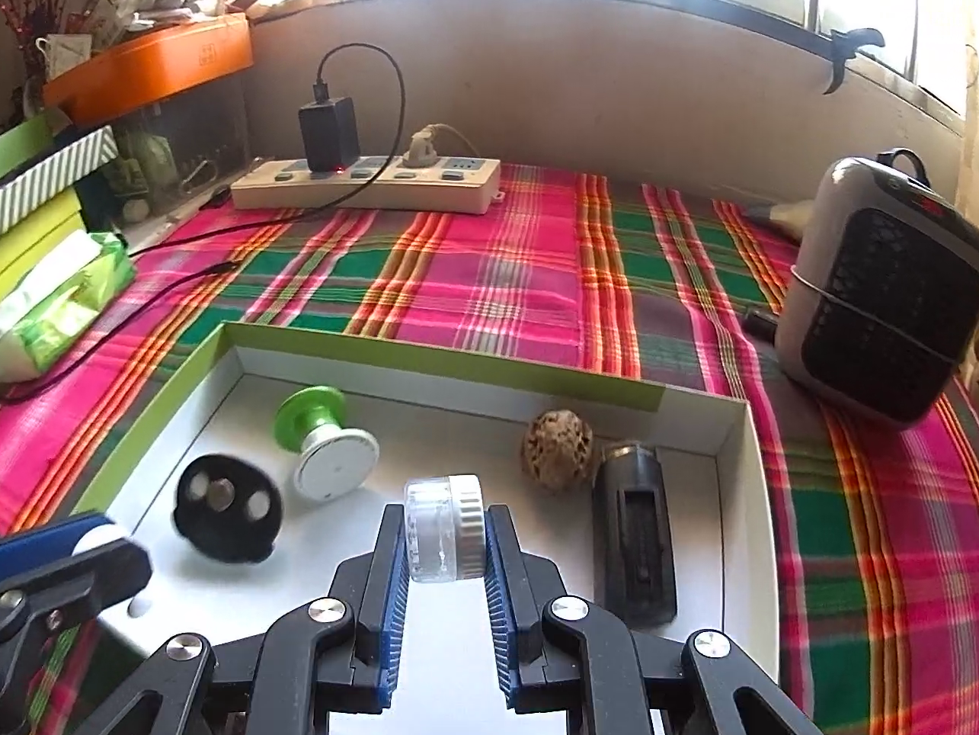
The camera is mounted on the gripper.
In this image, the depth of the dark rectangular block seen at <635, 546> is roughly 14 centimeters.
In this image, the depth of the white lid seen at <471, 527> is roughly 10 centimeters.
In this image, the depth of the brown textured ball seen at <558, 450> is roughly 16 centimeters.
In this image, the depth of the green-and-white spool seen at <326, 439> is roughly 16 centimeters.
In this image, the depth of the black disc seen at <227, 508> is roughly 15 centimeters.
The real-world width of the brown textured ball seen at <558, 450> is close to 3 centimeters.
